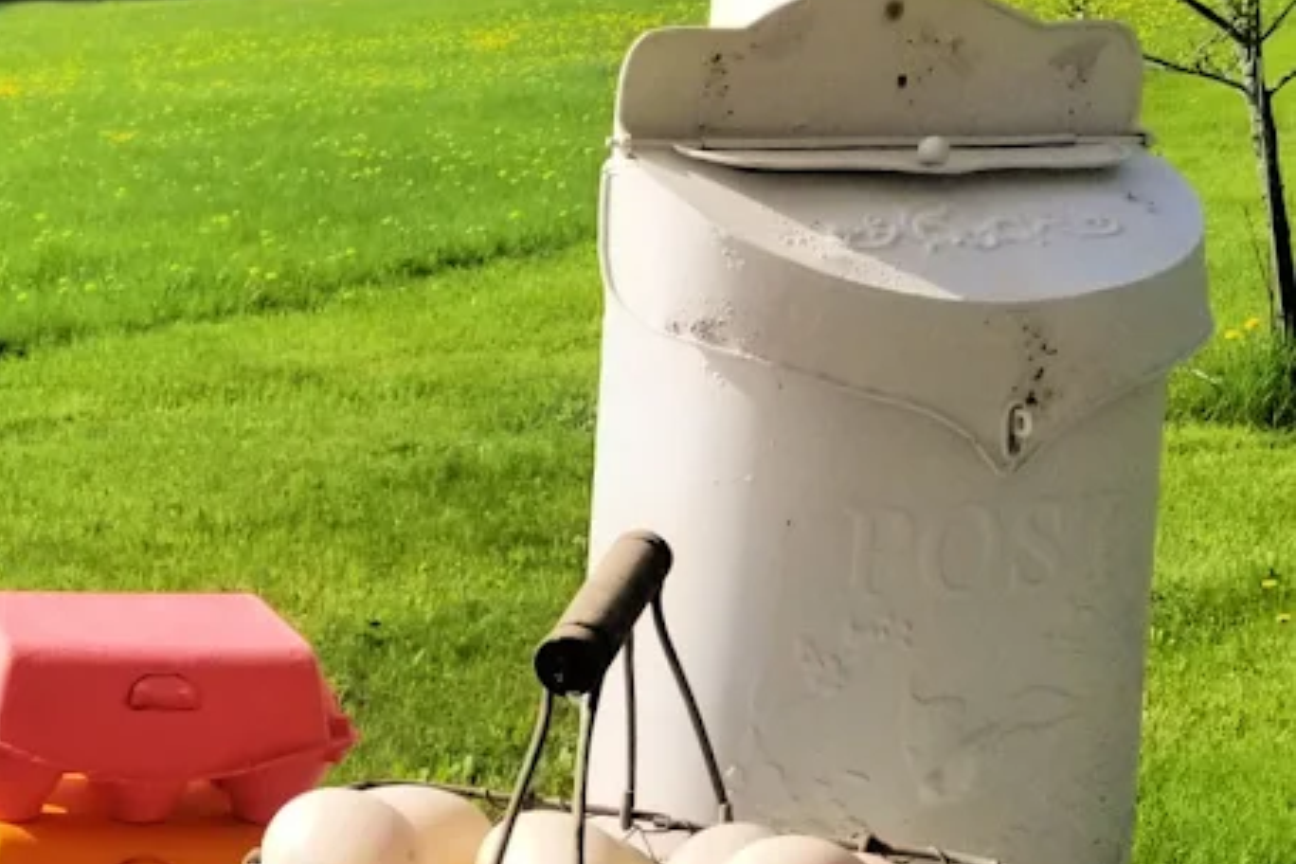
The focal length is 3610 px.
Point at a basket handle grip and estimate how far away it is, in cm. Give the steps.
Position in the image: (603, 615)
Endpoints: (549, 689), (657, 535)
Apparent size = √((657 − 549)² + (689 − 535)²) = 188 px
Real size ≈ 5.3 cm
Depth = focal length × real size / apparent size = 3610 × 5.3 / 188 = 101.8 cm
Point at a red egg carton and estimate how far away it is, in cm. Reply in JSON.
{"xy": [132, 700], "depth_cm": 123.8}
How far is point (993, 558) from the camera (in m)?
1.317
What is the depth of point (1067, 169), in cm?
134.2
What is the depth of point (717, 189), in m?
1.276
